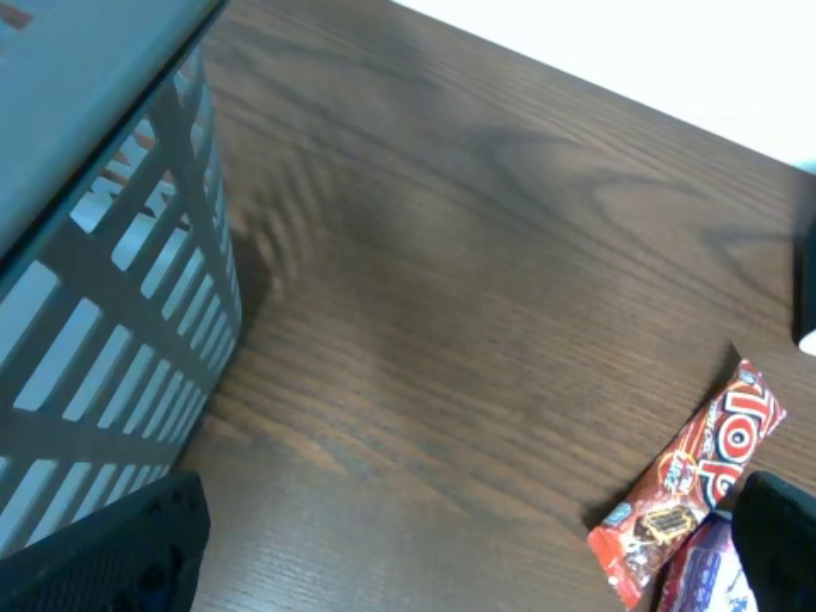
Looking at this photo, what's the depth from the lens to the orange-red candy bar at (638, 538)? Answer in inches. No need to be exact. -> Depth: 13 inches.
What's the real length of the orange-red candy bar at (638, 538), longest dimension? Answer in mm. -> I make the orange-red candy bar at (638, 538) about 162 millimetres.
